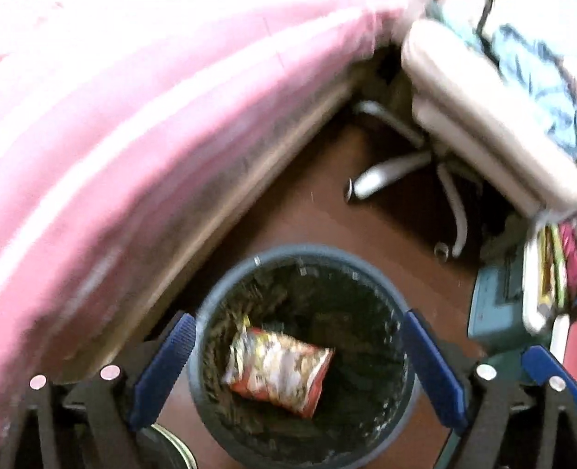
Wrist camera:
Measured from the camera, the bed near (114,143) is 167 mm away.
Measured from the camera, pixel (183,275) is 356 mm away.
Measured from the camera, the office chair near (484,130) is 376 mm away.
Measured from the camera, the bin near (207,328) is 272 mm away.
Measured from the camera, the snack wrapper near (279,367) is 480 mm away.
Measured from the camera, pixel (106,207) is 169 mm away.
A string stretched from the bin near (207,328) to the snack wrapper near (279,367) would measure 263 mm.
